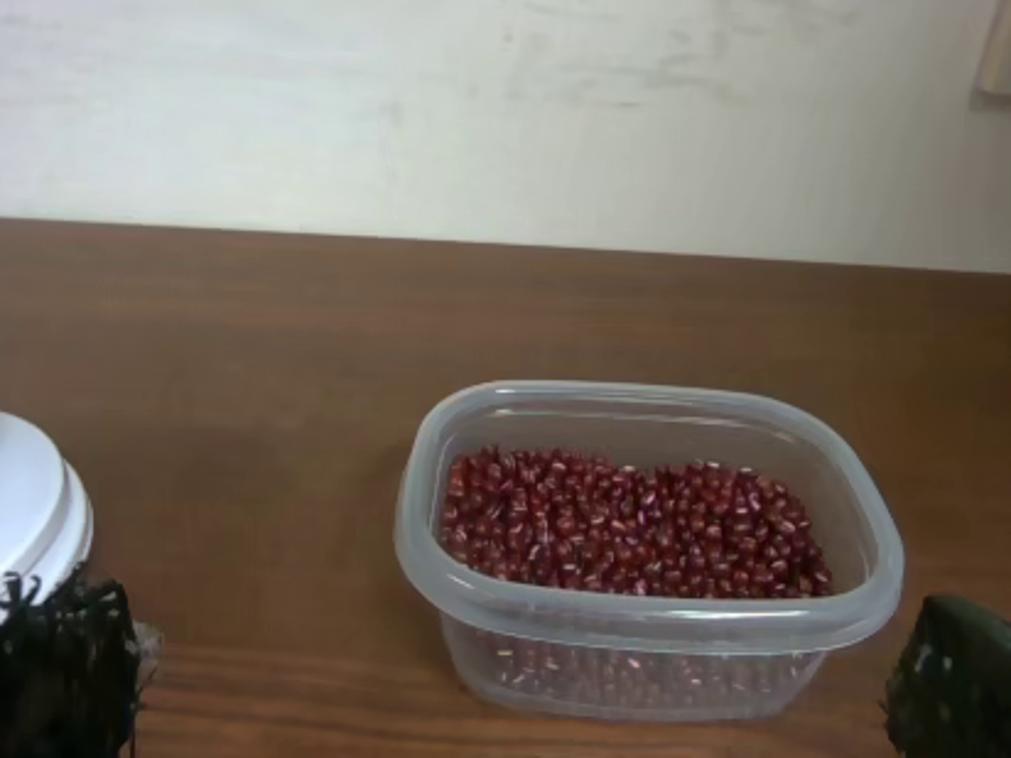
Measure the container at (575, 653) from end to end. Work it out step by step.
True size ~ 15.5 cm
Opposite edges: (395, 540), (902, 565)
Size in pixels = sqrt((902 - 395)**2 + (565 - 540)**2) = 508 px
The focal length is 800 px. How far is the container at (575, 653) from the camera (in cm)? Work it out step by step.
Depth = focal length * true size / size in pixels = 800 * 15.5 / 508 = 24.4 cm
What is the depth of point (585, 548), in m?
0.283
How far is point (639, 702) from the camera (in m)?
0.259
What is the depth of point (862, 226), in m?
0.620
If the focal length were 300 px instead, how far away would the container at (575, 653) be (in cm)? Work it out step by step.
Depth = focal length * true size / size in pixels = 300 * 15.5 / 508 = 9.2 cm
